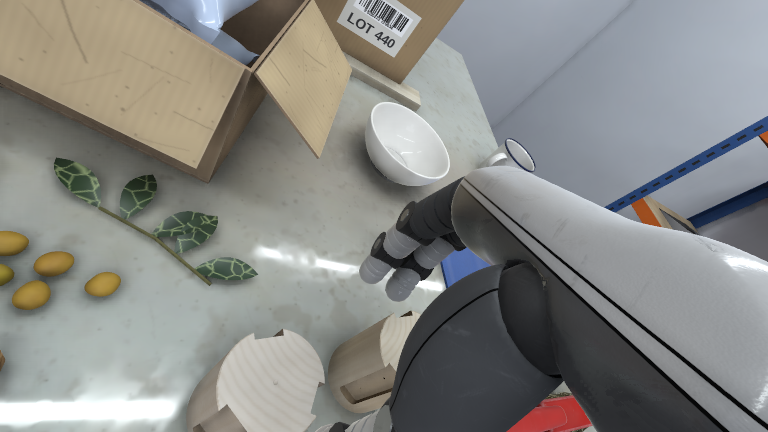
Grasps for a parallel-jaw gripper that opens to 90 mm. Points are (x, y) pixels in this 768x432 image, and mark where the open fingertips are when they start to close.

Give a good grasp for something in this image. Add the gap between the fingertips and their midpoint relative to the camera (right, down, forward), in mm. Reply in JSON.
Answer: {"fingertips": [[90, 267], [116, 307]], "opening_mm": 39, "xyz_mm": [-220, 56, 277]}

